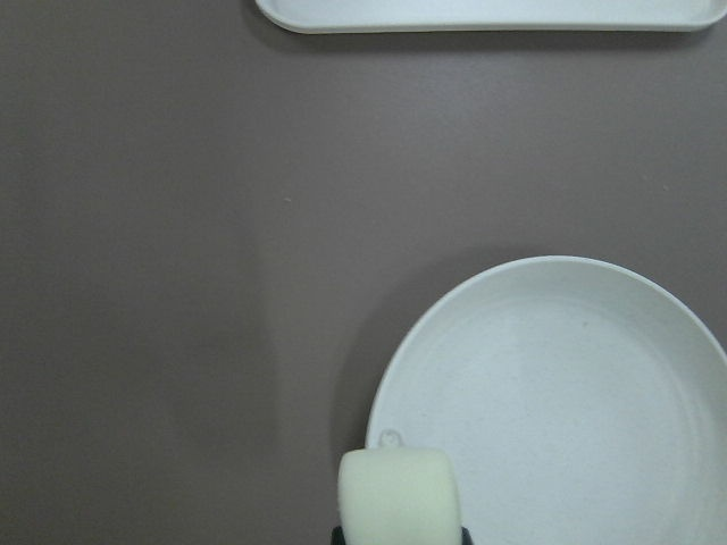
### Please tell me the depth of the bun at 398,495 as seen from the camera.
127 mm

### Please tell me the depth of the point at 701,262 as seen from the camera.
305 mm

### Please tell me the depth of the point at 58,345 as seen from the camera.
264 mm

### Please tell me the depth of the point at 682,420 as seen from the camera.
279 mm

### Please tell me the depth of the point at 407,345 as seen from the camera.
249 mm

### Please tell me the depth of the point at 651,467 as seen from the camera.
276 mm

